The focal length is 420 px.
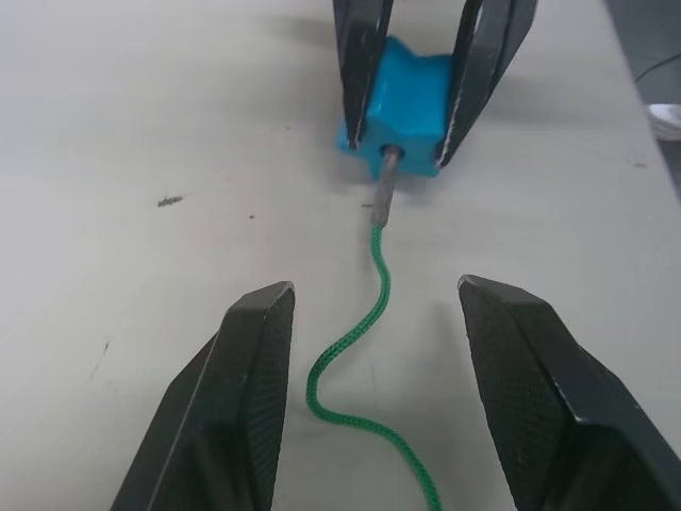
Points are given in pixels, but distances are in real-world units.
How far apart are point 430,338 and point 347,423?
30mm

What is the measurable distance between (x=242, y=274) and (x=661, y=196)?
5.53 inches

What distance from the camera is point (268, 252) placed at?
11.8cm

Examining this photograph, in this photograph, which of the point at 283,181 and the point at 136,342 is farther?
the point at 283,181

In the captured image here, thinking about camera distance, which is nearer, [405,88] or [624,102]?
[405,88]

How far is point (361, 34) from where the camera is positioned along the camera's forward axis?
104 millimetres

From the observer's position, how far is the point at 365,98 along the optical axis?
0.106 metres

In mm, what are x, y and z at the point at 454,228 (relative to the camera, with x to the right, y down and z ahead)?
(34, -8, 126)

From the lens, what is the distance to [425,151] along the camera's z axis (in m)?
0.113

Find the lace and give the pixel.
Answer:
(376, 312)

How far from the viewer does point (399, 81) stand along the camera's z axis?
0.112 m

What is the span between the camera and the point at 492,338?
0.259 ft

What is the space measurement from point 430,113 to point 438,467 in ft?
0.282

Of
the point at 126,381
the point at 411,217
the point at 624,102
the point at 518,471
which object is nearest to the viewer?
the point at 518,471

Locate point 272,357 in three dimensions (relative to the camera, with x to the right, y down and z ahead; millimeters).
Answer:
(-12, 18, 73)

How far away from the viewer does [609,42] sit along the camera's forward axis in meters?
0.179

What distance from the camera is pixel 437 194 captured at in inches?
5.20

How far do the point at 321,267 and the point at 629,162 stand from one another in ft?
0.387
